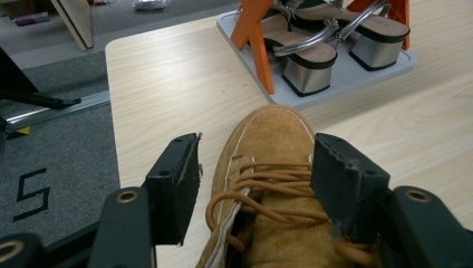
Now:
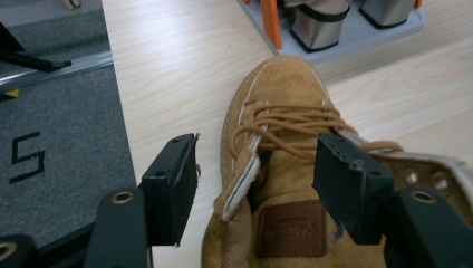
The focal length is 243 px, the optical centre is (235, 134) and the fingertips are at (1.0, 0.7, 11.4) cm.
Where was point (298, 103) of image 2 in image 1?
[284, 158]
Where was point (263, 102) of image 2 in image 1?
[249, 158]
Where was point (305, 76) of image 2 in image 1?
[292, 127]
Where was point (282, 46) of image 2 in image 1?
[274, 91]
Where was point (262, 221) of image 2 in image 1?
out of view
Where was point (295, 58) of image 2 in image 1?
[283, 108]
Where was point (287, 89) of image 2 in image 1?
[274, 143]
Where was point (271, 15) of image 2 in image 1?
[262, 63]
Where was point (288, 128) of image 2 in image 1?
[272, 189]
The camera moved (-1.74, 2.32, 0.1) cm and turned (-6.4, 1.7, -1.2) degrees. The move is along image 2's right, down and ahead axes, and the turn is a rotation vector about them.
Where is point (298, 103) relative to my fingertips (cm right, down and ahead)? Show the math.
In image 1: (284, 158)
Lens distortion: small
Without the rotation = (284, 158) rotated by (6.4, -1.7, 1.2) degrees = (276, 132)
Shift in y = 132 − 103 = 29 px
Pixels from centre = 132 − 134 = -2 px
Depth = (focal length × move down − pixels from centre × move ahead) ÷ shift = (243 × 2.32 − (-2) × 0.1) ÷ 29 = (563.76 − (-0.2)) ÷ 29 = 563.96 ÷ 29 = 19.4 cm
Right of the camera = (x − centre x) × depth ÷ focal length = (298 − 235) × 19.4 ÷ 243 = 5.0 cm
Down from the camera = (y − centre y) × depth ÷ focal length = (103 − 134) × 19.4 ÷ 243 = -2.5 cm
From the fingertips = (right, down, depth) − fingertips = (5.0, -2.5, 19.4) − (1.0, 0.7, 11.4) = (4.0, -3.2, 8.0) cm
Would closing now pinch that exact spot? no
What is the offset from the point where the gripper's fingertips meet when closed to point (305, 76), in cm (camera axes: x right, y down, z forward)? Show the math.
In image 1: (292, 127)
Lens distortion: small
Without the rotation = (292, 127) rotated by (6.4, -1.7, 1.2) degrees = (285, 101)
Shift in y = 101 − 76 = 25 px
Pixels from centre = 101 − 134 = -33 px
Depth = (focal length × move down − pixels from centre × move ahead) ÷ shift = (243 × 2.32 − (-33) × 0.1) ÷ 25 = (563.76 − (-3.3)) ÷ 25 = 567.06 ÷ 25 = 22.7 cm
Right of the camera = (x − centre x) × depth ÷ focal length = (305 − 235) × 22.7 ÷ 243 = 6.5 cm
Down from the camera = (y − centre y) × depth ÷ focal length = (76 − 134) × 22.7 ÷ 243 = -5.4 cm
From the fingertips = (right, down, depth) − fingertips = (6.5, -5.4, 22.7) − (1.0, 0.7, 11.4) = (5.5, -6.1, 11.3) cm
Would closing now pinch that exact spot? no
